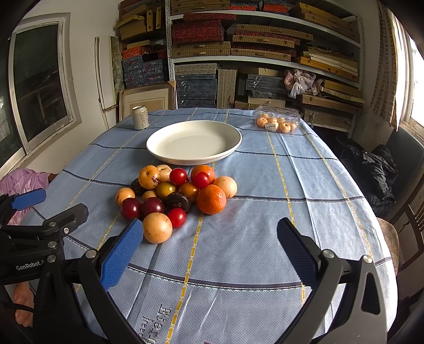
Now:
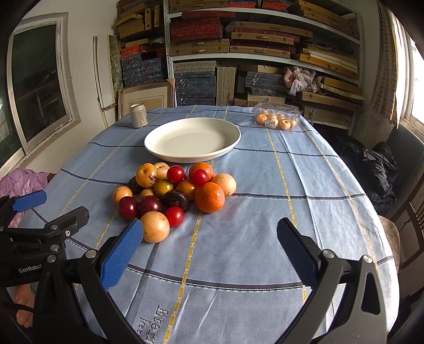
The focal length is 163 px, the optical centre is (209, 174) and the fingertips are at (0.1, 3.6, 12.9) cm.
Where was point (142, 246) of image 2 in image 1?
[144, 247]
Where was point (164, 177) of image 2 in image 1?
[167, 179]
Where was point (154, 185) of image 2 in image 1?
[157, 187]
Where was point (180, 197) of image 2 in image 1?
[182, 199]
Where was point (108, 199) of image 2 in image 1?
[110, 200]
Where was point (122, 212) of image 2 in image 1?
[125, 214]
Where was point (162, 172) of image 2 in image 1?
[164, 174]
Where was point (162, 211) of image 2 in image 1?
[165, 212]
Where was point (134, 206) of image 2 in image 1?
[137, 207]
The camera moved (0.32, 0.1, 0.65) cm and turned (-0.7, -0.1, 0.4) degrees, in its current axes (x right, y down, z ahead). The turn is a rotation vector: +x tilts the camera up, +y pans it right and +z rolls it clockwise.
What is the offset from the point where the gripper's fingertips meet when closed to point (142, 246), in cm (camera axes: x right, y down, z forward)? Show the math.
In image 1: (144, 247)
Lens distortion: too large to triangulate
Depth ≈ 21.1 cm
Right of the camera ≈ -10.0 cm
Down from the camera ≈ 10.8 cm
From the fingertips = (right, down, depth) − fingertips = (-10.0, 10.8, 21.1) − (0.1, 3.6, 12.9) = (-10.1, 7.2, 8.2) cm
Between the fingers? no
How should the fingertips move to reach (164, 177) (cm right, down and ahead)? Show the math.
In image 1: (167, 179)
Lens distortion: small
With the camera's turn undone = (167, 179) rotated by (0.7, 0.1, -0.4) degrees = (167, 177)
Disparity in x = 167 − 164 = 3 px, too small to triangulate
Depth ≈ 31.0 cm
Right of the camera = (x − centre x) × depth ÷ focal length = (164 − 209) × 31.0 ÷ 163 = -8.6 cm
Down from the camera = (y − centre y) × depth ÷ focal length = (177 − 174) × 31.0 ÷ 163 = 0.6 cm
From the fingertips = (right, down, depth) − fingertips = (-8.6, 0.6, 31.0) − (0.1, 3.6, 12.9) = (-8.7, -3.0, 18.1) cm
Between the fingers? no
